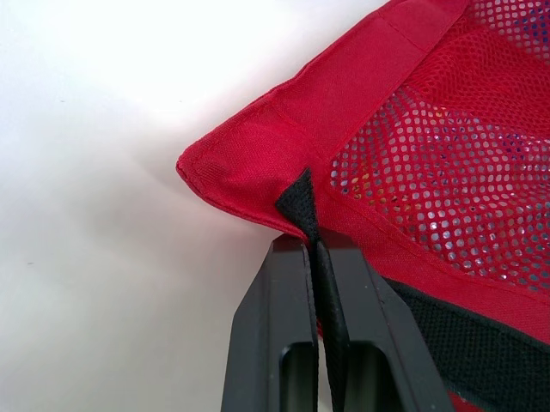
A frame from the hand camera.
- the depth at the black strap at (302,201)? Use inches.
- 3.4in
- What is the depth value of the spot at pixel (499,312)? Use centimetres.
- 10.0cm
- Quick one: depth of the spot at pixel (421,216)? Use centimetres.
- 11.2cm
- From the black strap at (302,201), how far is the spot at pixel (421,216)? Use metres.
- 0.048m
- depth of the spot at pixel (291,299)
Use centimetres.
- 6.4cm
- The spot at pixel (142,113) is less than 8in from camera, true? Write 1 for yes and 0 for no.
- 1
